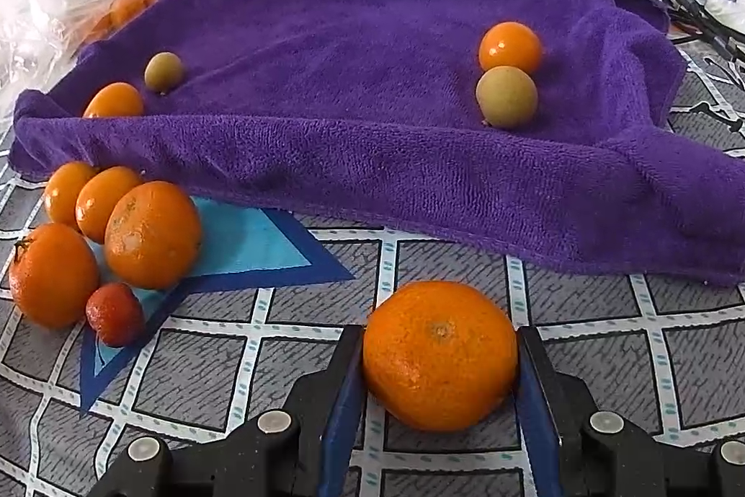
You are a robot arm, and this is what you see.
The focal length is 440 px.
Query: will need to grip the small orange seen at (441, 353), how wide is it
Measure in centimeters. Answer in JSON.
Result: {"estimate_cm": 3.7}
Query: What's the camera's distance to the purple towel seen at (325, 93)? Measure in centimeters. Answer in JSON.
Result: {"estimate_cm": 21.1}
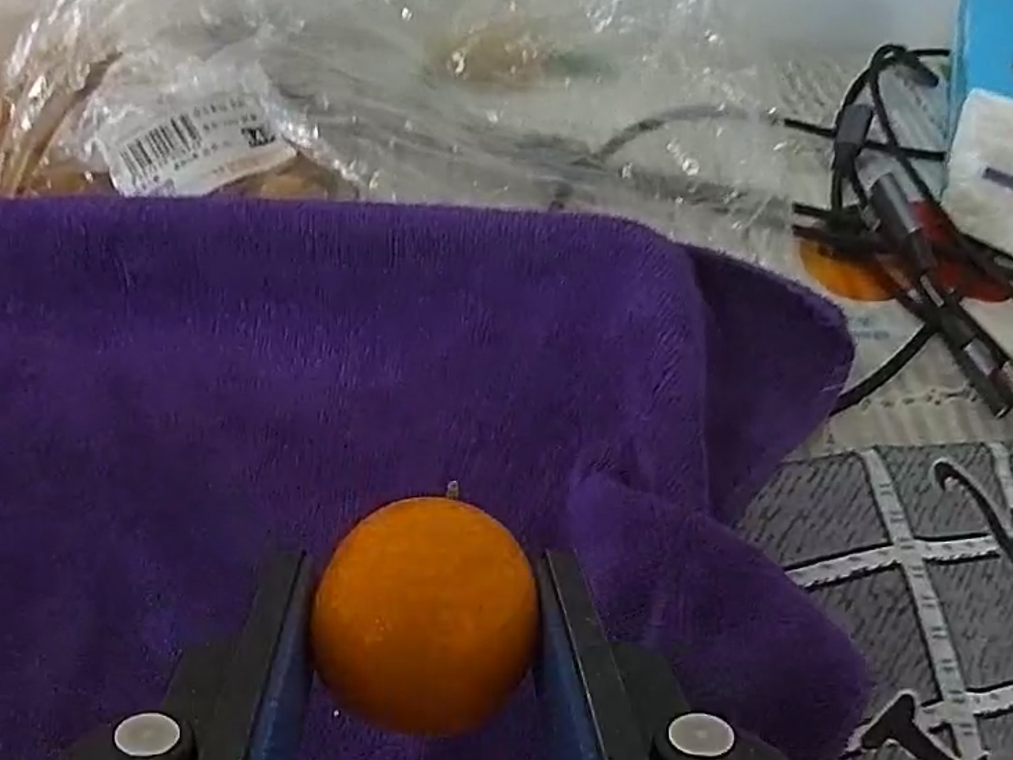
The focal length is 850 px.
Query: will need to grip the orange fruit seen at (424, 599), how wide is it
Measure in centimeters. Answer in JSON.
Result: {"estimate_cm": 2.9}
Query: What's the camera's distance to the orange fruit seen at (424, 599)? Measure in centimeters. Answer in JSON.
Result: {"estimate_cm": 10.3}
